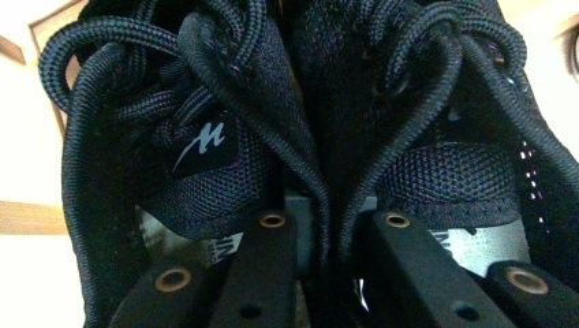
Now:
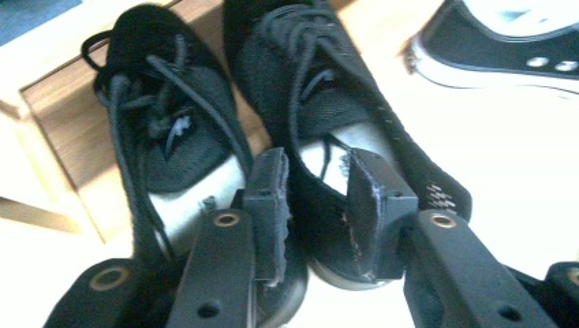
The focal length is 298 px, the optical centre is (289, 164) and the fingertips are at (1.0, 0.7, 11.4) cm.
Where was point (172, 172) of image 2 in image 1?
[178, 205]
